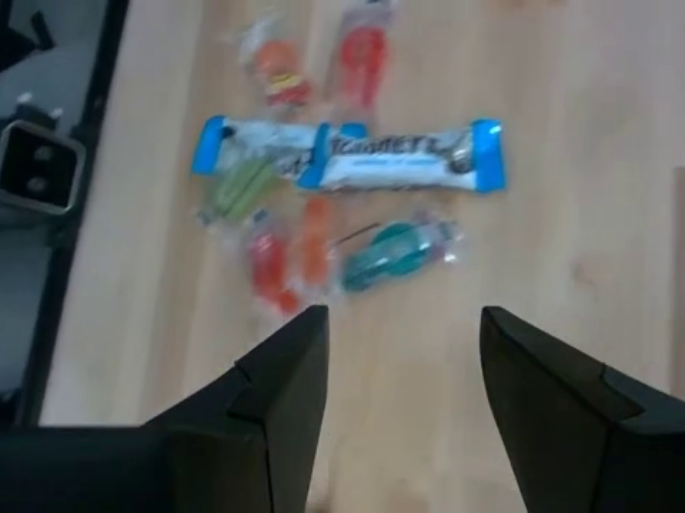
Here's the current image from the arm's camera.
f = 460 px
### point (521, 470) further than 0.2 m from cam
No

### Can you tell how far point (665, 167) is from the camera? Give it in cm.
18.0 cm

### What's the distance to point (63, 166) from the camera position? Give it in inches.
11.0 in

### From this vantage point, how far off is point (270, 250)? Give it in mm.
223 mm

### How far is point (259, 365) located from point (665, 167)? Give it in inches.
7.3 in

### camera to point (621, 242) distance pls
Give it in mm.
181 mm

